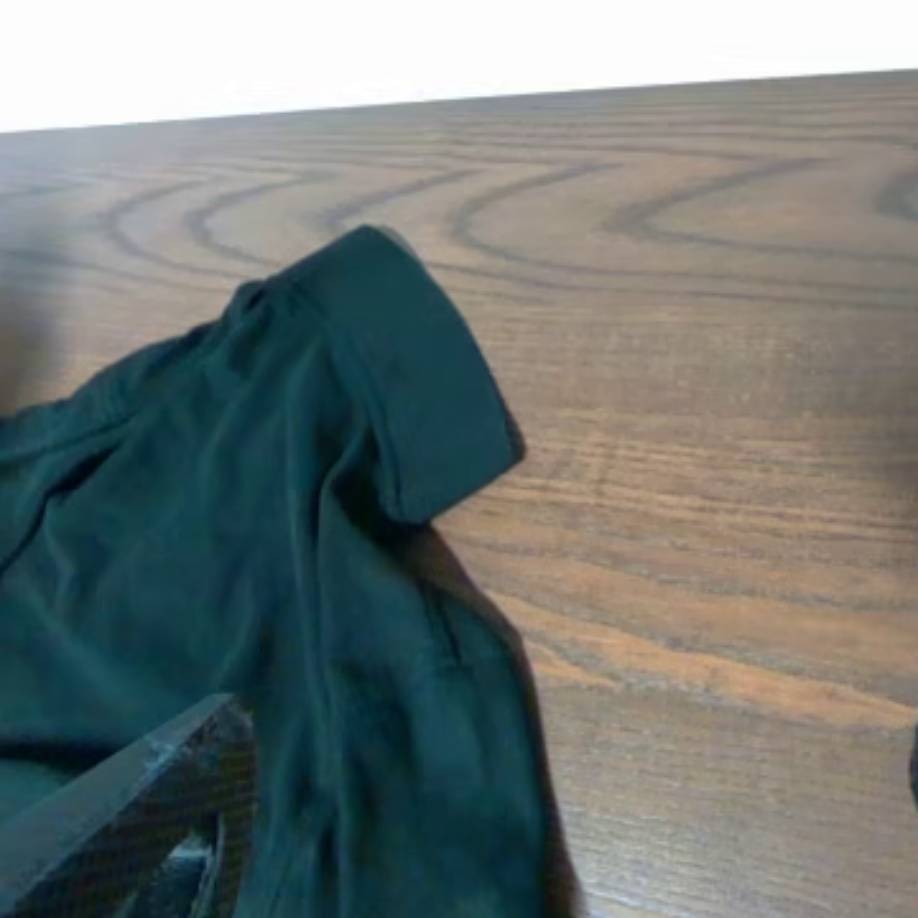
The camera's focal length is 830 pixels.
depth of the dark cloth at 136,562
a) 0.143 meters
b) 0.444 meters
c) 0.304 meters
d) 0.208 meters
b) 0.444 meters
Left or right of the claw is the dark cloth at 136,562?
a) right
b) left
b) left
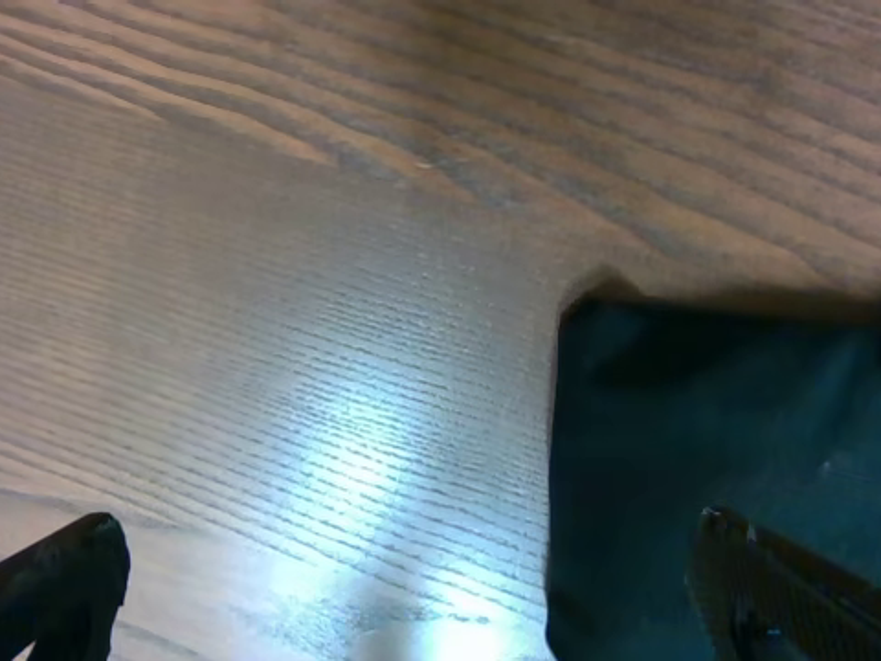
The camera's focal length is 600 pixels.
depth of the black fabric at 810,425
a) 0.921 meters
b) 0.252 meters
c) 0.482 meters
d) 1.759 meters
b) 0.252 meters
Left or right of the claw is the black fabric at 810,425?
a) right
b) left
a) right
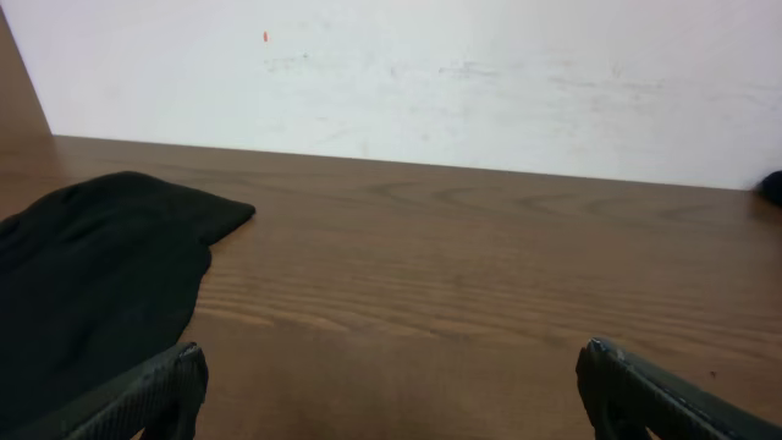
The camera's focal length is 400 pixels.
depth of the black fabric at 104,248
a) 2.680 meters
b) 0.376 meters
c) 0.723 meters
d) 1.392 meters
b) 0.376 meters
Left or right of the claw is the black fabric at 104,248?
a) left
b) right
a) left
